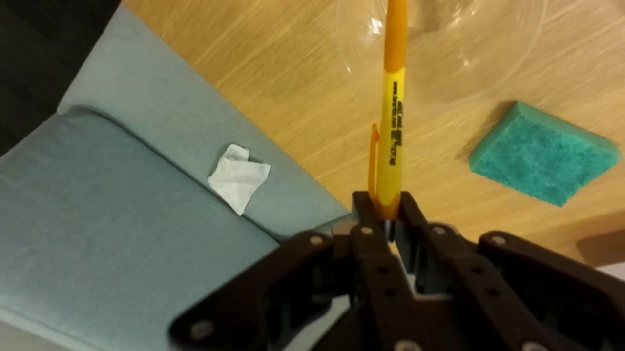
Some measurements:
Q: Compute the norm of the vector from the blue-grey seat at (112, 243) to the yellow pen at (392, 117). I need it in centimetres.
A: around 63.5 cm
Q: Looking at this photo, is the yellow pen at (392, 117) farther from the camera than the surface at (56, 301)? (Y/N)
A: N
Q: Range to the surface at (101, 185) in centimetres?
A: around 65.1 cm
